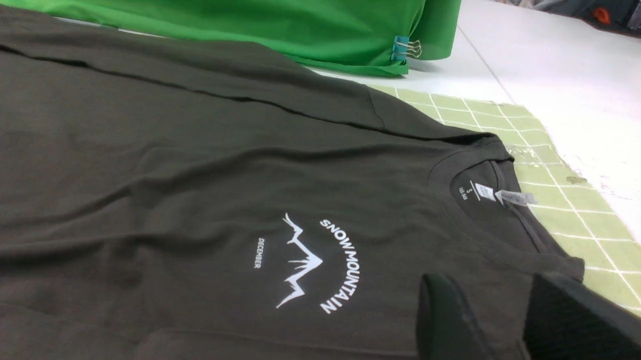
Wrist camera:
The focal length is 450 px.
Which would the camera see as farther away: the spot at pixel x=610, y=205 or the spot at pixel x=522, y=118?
spot at pixel x=522, y=118

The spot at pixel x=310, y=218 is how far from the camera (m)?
0.357

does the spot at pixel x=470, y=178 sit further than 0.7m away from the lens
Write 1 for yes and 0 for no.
0

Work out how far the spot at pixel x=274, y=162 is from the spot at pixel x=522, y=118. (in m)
0.357

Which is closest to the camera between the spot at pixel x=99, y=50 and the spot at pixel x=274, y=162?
spot at pixel x=274, y=162

